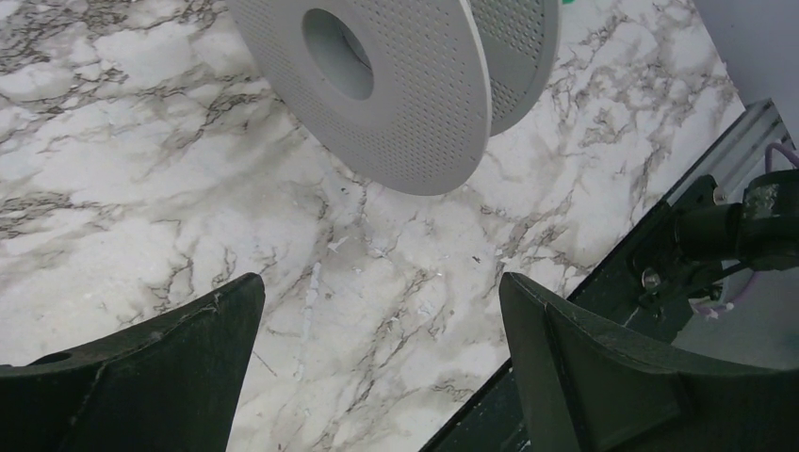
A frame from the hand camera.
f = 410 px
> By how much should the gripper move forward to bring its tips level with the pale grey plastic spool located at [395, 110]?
0.113 m.
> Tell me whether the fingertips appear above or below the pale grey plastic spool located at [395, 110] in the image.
Below.
